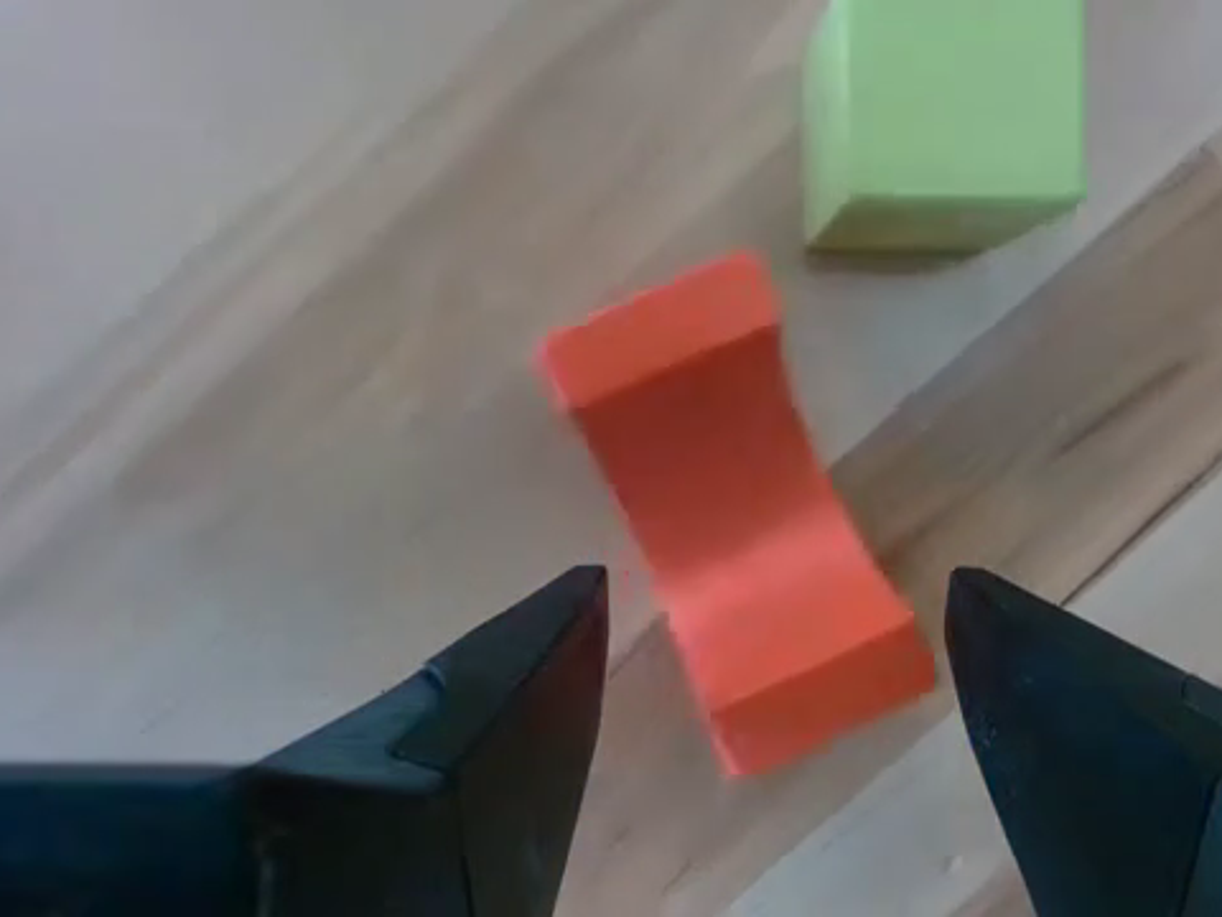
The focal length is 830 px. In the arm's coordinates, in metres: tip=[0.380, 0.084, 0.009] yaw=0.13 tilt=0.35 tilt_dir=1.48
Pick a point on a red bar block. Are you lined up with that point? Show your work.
Red bar block: pixel (787, 612)
Going straight down, the gripper lands at: (789, 606)
Gap right in the picture ≈ 0.000 m
Gap up in the picture ≈ -0.001 m
Picture right, in the arm's axes = (cos(yaw), sin(yaw)) = (cos(0.13), sin(0.13)) = (0.992, 0.130)
Picture up, in the arm's axes = (-sin(yaw), cos(yaw)) = (-0.130, 0.992)
Move = gap right × picture right + gap up × picture up = 0.000 × (0.992, 0.130) + (-0.001) × (-0.130, 0.992) = (0.000, -0.001) m
Target = tip + move = (0.380, 0.084) + (0.000, -0.001) = (0.380, 0.083) m
Distance to move = √(0.000² + (-0.001)²) = 0.001 m
Lined up (within 0.02 m)? 0.001 < 0.02, so yes
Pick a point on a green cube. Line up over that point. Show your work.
Green cube: pixel (945, 77)
Going straight down, the gripper lands at: (789, 606)
Gap right in the picture ≈ 0.018 m
Gap up in the picture ≈ 0.067 m
Picture right, in the arm's axes = (cos(yaw), sin(yaw)) = (cos(0.13), sin(0.13)) = (0.992, 0.130)
Picture up, in the arm's axes = (-sin(yaw), cos(yaw)) = (-0.130, 0.992)
Move = gap right × picture right + gap up × picture up = 0.018 × (0.992, 0.130) + 0.067 × (-0.130, 0.992) = (0.009, 0.069) m
Target = tip + move = (0.380, 0.084) + (0.009, 0.069) = (0.389, 0.153) m
Distance to move = √(0.009² + 0.069²) = 0.070 m
Lined up before the move (within 0.02 m)? 0.070 ≥ 0.02, so no
